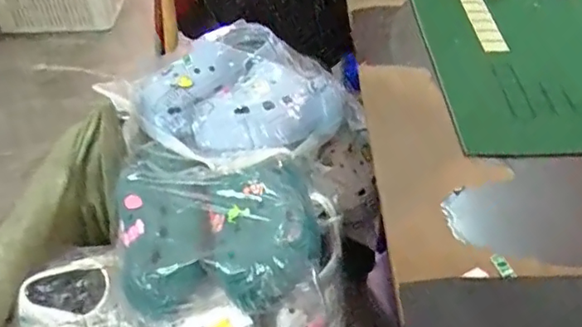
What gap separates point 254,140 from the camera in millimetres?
750

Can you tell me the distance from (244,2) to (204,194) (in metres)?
0.717

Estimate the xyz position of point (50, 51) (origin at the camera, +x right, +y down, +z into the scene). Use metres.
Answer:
(-0.759, -0.355, 1.814)

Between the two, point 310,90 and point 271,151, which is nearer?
point 271,151

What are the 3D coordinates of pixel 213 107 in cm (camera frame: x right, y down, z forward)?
(-10.2, -7.4, 75.5)

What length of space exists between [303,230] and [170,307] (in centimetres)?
17.3

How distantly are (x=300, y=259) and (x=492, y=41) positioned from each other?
1.704 ft

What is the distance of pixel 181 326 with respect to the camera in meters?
0.702

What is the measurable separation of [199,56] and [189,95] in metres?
0.056

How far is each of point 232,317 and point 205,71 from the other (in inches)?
13.21

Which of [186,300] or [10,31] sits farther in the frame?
[10,31]

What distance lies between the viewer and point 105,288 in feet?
2.313

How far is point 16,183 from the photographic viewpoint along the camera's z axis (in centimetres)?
155.3

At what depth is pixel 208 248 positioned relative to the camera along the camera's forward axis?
0.650 metres

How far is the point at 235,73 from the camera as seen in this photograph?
0.826 m

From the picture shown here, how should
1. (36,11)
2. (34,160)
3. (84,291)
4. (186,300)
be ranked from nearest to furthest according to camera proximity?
(186,300), (84,291), (34,160), (36,11)

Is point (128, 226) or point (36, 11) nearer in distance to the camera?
point (128, 226)

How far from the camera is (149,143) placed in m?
0.770

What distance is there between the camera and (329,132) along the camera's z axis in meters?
0.860

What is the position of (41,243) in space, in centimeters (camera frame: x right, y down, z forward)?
(-33.4, 10.7, 76.6)

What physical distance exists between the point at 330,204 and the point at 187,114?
0.233 meters

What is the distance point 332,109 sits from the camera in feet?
2.839

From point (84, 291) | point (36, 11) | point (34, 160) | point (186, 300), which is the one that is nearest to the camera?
point (186, 300)
